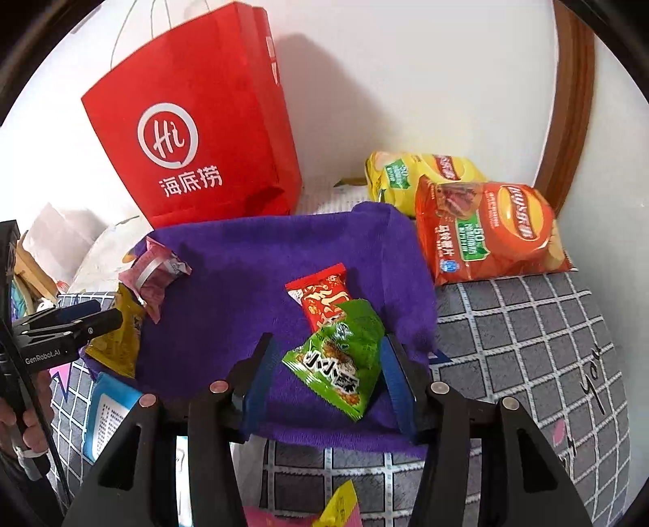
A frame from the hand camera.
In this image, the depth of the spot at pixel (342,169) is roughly thirty-seven centimetres.
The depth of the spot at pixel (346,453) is fifteen centimetres.
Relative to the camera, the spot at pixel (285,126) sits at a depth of twenty-seven centimetres.
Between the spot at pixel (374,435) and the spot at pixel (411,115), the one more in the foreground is the spot at pixel (374,435).
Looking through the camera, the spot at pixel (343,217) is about twenty-five centimetres away.
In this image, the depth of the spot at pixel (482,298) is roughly twenty-one centimetres.
